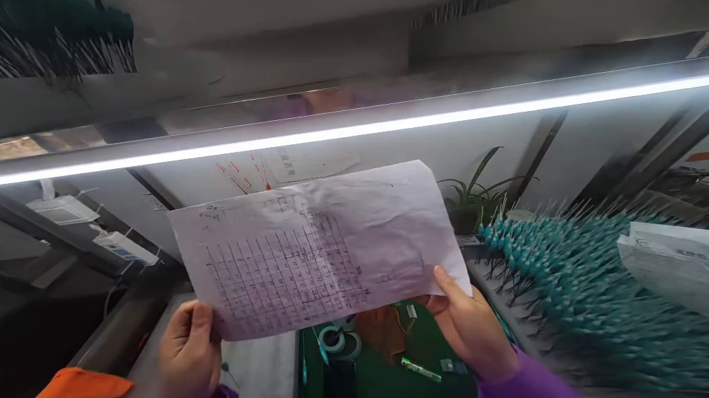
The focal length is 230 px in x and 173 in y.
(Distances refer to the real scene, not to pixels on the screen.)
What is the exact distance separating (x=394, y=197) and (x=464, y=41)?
25.4cm

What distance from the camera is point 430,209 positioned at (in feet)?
0.90

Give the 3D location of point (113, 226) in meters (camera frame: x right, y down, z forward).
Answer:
(-0.673, 0.104, 0.549)

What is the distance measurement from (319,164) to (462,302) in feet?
1.98

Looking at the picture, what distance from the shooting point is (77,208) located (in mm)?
446

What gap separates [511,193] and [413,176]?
2.705 ft

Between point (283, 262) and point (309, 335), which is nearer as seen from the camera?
point (283, 262)

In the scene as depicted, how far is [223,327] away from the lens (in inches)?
9.64

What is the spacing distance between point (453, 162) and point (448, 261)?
0.60m

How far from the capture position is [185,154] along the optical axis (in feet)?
0.69

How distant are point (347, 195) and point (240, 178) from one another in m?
0.57

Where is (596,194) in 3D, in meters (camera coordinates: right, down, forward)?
(0.648, -0.022, 0.711)

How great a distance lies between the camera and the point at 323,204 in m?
0.25

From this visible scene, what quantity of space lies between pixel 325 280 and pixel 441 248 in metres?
0.14

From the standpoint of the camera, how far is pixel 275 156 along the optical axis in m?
0.66

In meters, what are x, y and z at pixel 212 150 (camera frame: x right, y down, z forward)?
(-0.148, -0.067, 0.213)

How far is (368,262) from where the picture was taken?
0.27m

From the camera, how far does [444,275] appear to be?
0.28 m

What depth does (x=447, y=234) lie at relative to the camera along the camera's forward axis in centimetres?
28.5
